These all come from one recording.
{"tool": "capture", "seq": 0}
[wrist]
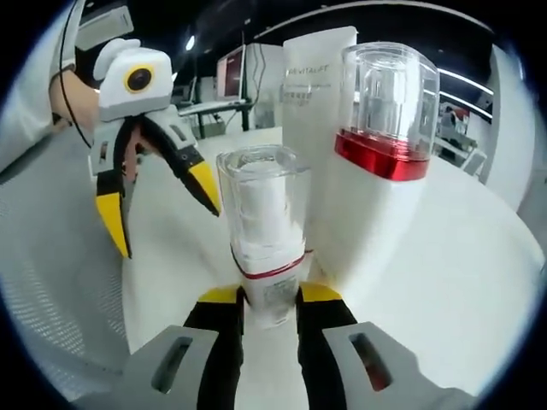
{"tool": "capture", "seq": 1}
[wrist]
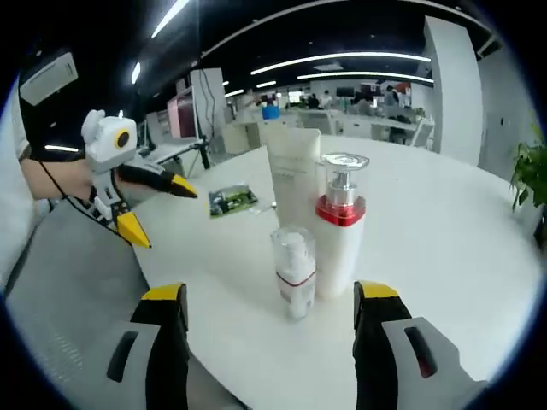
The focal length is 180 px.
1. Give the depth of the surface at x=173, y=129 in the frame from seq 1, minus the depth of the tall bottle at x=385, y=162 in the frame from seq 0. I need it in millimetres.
761 millimetres
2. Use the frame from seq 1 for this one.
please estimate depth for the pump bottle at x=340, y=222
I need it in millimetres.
About 132 millimetres
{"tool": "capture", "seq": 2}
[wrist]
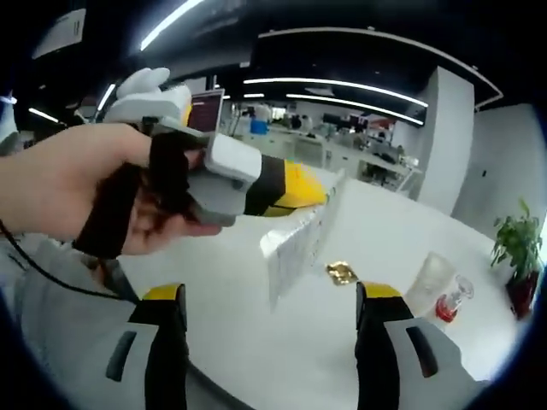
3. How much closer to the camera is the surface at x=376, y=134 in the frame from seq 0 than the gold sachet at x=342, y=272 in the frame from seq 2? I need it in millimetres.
301 millimetres
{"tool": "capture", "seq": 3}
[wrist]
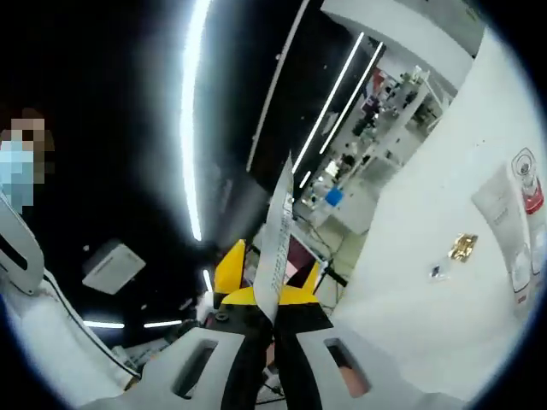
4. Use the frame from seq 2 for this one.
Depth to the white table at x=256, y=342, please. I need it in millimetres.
About 211 millimetres
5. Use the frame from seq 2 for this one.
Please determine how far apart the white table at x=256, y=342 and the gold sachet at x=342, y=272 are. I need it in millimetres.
About 235 millimetres
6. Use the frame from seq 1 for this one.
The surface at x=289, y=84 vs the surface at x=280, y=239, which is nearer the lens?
The surface at x=280, y=239
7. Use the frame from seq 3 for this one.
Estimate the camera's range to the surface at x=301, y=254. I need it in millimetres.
About 730 millimetres
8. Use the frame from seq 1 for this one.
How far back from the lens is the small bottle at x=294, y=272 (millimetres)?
About 132 millimetres
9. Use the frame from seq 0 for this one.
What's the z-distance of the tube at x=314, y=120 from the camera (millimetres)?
About 91 millimetres
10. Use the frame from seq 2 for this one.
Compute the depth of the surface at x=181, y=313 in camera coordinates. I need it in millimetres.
About 77 millimetres
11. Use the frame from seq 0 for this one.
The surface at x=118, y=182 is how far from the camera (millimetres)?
About 105 millimetres
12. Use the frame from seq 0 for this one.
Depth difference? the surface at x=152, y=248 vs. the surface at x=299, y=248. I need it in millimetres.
About 107 millimetres
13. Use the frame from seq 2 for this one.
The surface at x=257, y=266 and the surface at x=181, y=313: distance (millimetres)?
About 293 millimetres
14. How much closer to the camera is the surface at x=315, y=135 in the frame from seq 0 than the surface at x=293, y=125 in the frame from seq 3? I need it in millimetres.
3730 millimetres
